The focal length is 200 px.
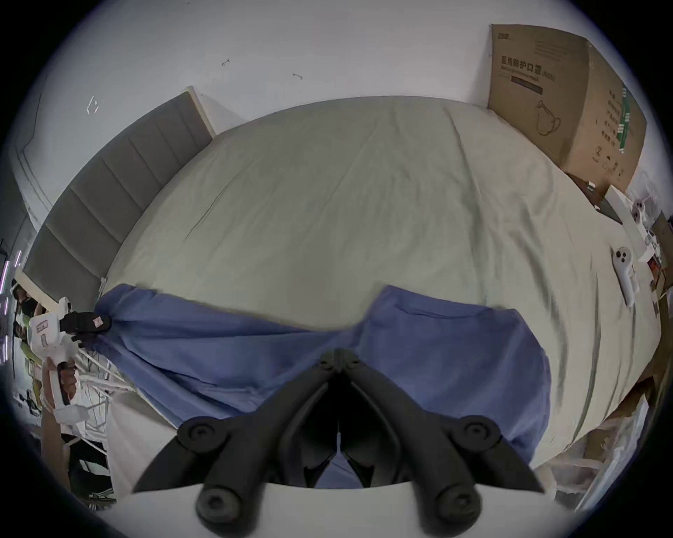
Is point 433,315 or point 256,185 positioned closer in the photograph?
point 433,315

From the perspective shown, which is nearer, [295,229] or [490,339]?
[490,339]

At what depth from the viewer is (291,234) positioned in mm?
261

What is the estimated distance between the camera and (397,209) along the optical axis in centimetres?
25.2

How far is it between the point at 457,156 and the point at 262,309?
1.418 feet

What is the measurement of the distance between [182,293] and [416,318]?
0.320 metres

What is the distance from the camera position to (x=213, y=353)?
0.586 feet

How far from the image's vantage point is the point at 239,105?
0.751m

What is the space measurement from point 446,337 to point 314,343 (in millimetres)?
122

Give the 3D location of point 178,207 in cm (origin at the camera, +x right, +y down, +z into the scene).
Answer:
(-42.5, -16.7, 41.1)

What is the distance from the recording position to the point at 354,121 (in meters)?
0.472

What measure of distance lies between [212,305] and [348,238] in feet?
0.639

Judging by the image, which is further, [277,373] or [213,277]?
[213,277]

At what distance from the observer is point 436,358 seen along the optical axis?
0.147 meters

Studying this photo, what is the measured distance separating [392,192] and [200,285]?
31.3cm

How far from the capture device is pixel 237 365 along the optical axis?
6.68 inches

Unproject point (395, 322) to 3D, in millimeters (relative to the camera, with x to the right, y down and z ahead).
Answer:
(55, 49, 174)

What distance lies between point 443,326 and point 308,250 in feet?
0.563

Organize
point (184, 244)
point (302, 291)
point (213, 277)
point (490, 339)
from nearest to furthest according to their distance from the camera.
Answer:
point (490, 339) → point (302, 291) → point (213, 277) → point (184, 244)

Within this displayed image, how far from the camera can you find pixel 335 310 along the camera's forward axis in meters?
0.195

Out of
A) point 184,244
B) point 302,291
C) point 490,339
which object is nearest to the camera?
point 490,339

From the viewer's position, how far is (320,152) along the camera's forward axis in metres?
0.382

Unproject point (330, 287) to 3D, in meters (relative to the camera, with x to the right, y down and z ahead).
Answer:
(-0.007, 0.019, 0.209)
